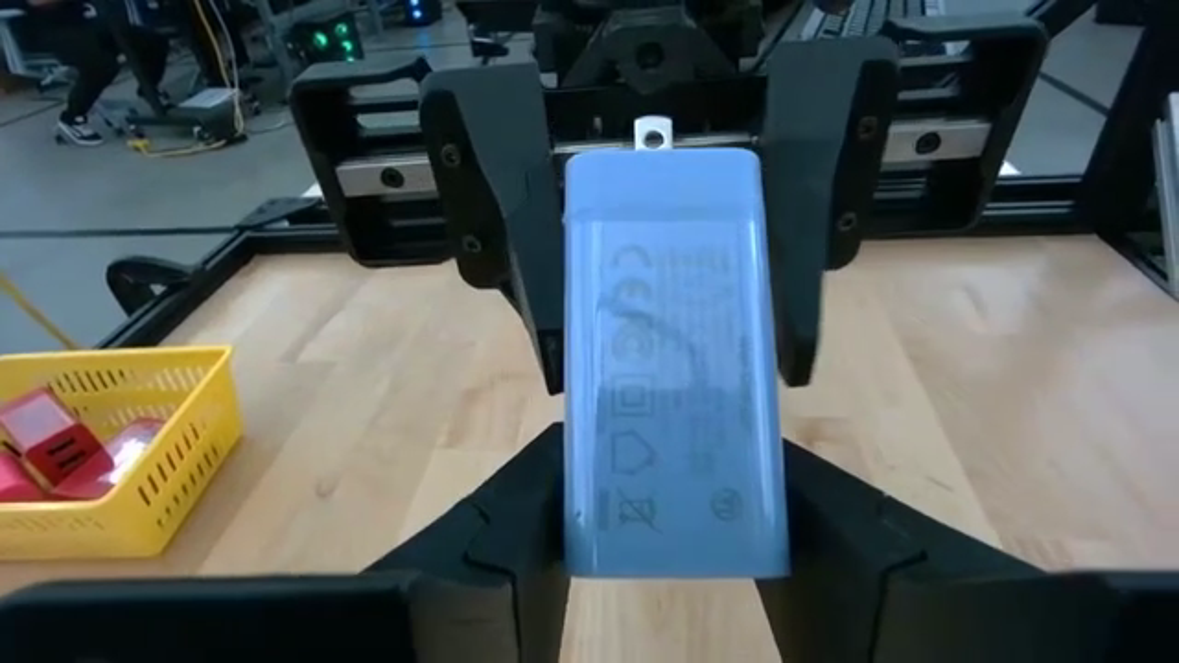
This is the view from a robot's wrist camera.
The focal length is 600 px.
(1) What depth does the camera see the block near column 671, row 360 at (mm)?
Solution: 71 millimeters
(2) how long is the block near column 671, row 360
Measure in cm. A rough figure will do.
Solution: 5 centimeters
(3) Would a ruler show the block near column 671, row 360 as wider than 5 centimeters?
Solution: no
